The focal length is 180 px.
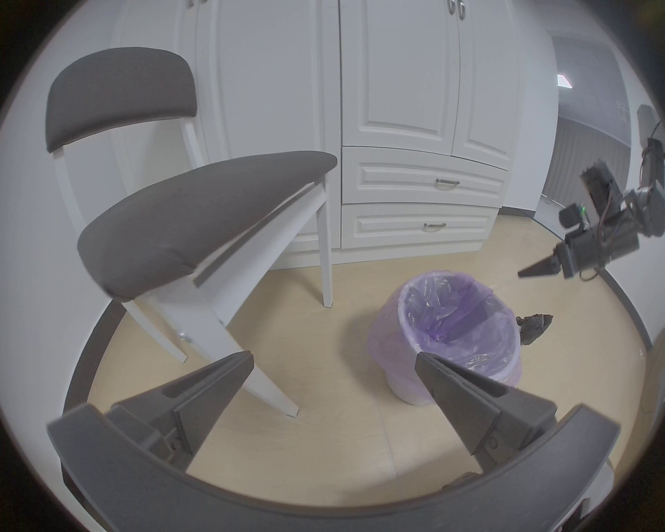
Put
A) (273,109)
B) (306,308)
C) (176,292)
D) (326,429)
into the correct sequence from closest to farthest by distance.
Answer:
1. (176,292)
2. (326,429)
3. (273,109)
4. (306,308)

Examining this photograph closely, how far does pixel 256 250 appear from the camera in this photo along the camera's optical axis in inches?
6.12

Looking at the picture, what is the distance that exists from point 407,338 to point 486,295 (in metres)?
0.198

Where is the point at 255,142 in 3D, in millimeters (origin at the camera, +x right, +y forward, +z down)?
(-218, 424, -355)

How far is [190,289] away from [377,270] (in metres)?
0.687

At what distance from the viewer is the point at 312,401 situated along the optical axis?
35.5cm

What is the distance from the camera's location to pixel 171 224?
0.072 meters

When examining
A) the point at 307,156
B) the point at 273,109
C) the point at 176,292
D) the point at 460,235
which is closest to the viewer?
the point at 176,292

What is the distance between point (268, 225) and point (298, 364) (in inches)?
15.41

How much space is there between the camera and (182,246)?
6.7cm

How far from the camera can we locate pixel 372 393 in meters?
0.367

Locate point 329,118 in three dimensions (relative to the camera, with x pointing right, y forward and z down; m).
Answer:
(-0.008, 0.414, -0.413)

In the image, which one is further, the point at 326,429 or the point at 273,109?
the point at 273,109

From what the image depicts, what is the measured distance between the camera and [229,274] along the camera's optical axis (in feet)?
0.419

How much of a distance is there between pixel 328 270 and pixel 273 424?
0.403m

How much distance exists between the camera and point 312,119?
40.9 cm

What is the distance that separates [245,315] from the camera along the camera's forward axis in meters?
0.551

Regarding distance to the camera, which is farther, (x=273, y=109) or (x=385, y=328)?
(x=273, y=109)

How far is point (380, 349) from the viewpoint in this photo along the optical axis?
29.1 centimetres

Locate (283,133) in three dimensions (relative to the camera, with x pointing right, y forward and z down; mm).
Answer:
(-136, 422, -375)

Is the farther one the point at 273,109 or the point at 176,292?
the point at 273,109

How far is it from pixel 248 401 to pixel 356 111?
31.86 inches

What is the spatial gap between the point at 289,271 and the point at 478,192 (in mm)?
866
